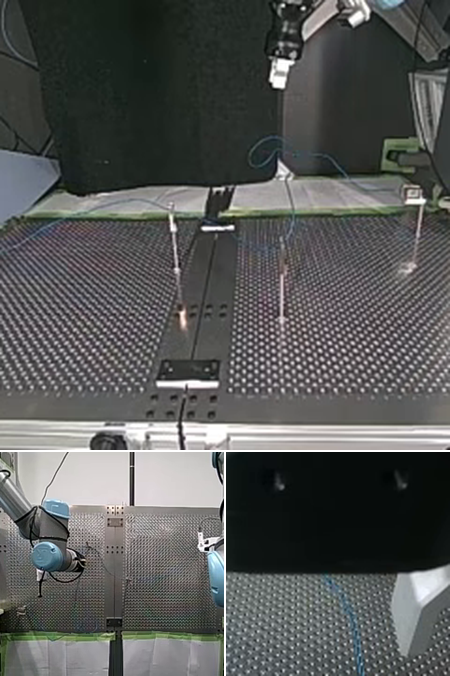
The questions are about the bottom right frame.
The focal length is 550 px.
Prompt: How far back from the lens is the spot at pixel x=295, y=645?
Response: Approx. 80.4 cm.

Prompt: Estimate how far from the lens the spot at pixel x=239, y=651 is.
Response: Approx. 77.2 cm.

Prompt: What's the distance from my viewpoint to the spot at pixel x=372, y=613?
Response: Approx. 90.4 cm.

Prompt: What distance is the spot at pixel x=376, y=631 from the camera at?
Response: Approx. 86.5 cm.

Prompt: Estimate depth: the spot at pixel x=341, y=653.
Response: Approx. 80.5 cm.

